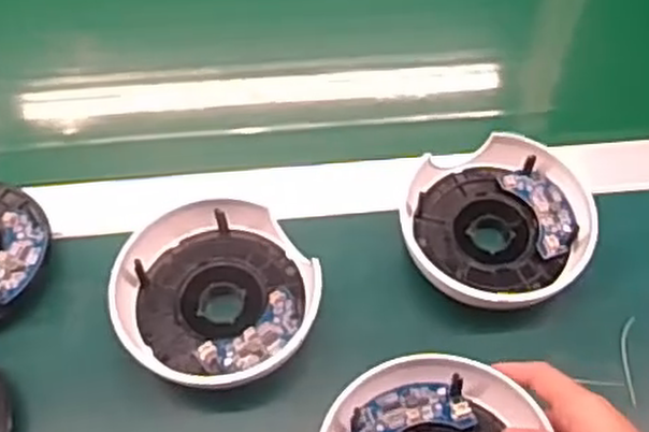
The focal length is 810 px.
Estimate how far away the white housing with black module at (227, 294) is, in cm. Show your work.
Opposite edges: (106, 294), (323, 294)
True span ≈ 12.7 cm
Span in pixels = 323 - 106 = 217 px
Depth = focal length · true span / span in pixels = 810 · 12.7 / 217 = 47.4 cm
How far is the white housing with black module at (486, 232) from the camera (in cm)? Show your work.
Opposite edges: (399, 221), (598, 221)
True span ≈ 12.4 cm
Span in pixels = 598 - 399 = 199 px
Depth = focal length · true span / span in pixels = 810 · 12.4 / 199 = 50.5 cm
